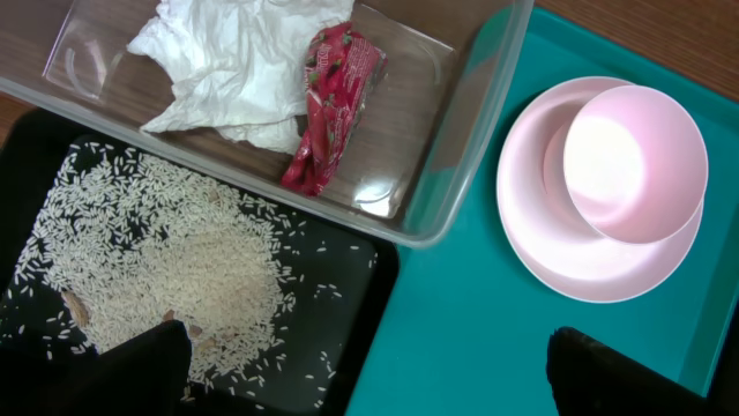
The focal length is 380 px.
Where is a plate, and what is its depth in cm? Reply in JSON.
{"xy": [602, 270], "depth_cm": 32.2}
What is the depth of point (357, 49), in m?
0.264
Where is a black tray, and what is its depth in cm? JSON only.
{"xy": [331, 322], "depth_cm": 29.9}
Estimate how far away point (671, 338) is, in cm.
33.3
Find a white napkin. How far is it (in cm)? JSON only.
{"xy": [226, 45], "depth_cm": 25.9}
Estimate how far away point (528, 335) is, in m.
0.318
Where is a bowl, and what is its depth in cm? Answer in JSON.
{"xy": [635, 162], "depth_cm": 32.9}
